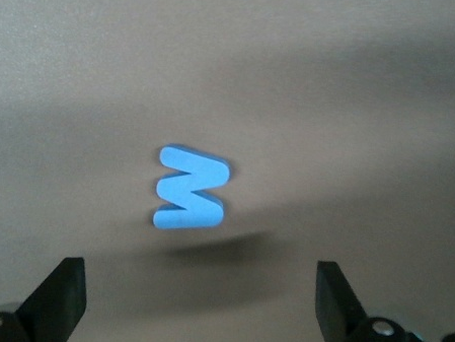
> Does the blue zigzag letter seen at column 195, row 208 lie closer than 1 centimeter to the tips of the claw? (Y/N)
N
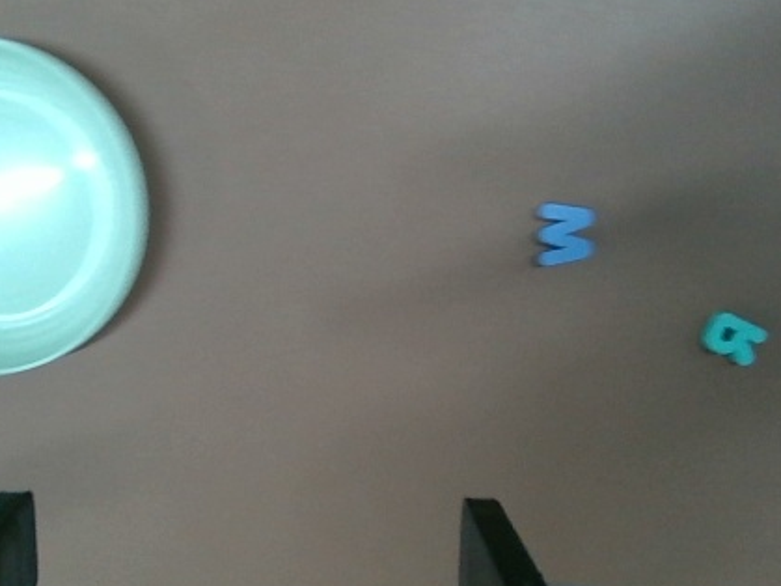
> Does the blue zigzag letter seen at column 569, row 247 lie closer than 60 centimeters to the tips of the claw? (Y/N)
Y
